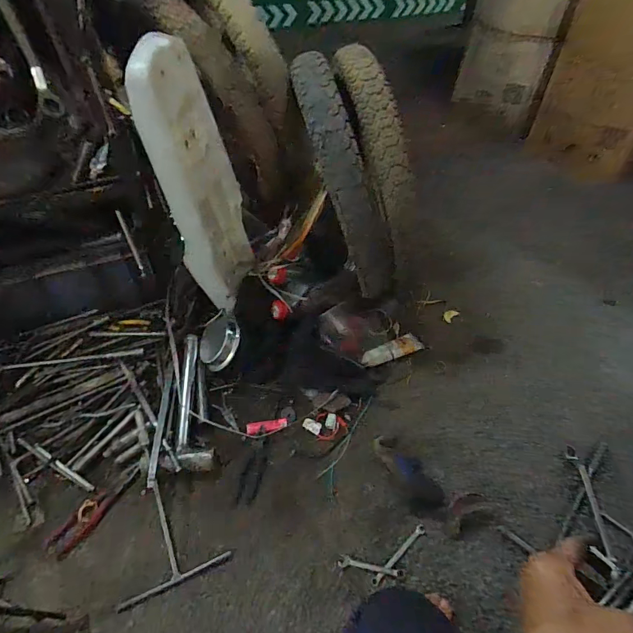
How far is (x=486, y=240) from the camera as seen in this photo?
0.905 metres

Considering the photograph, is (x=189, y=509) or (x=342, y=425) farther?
(x=342, y=425)

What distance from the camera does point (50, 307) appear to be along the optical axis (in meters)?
0.945

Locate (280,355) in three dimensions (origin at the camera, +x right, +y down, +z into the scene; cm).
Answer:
(-8.7, 9.3, 94.9)

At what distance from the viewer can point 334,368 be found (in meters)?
0.942

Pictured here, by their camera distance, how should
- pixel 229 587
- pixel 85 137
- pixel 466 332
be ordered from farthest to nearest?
1. pixel 466 332
2. pixel 85 137
3. pixel 229 587

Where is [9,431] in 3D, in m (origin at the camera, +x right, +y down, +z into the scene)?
(-0.650, 0.243, 0.840)

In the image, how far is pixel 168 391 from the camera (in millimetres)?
882

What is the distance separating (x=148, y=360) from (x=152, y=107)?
0.545 metres

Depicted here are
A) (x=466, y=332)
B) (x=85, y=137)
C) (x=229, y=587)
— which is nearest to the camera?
(x=229, y=587)

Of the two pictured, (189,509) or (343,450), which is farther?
(343,450)

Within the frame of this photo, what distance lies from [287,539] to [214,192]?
2.275 ft

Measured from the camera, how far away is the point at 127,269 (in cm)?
96.4

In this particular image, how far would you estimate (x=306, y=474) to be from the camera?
82.7 cm

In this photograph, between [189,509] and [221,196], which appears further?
[221,196]

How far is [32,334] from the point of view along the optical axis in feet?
3.068

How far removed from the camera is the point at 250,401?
0.928 meters

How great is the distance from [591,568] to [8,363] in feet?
3.621

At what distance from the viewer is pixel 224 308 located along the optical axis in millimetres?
916

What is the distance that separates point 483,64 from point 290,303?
62.3 centimetres

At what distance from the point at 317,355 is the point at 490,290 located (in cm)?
42.9

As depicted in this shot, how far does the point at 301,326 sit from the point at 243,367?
0.555 ft

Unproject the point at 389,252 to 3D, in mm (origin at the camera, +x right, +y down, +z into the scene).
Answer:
(172, -151, 932)
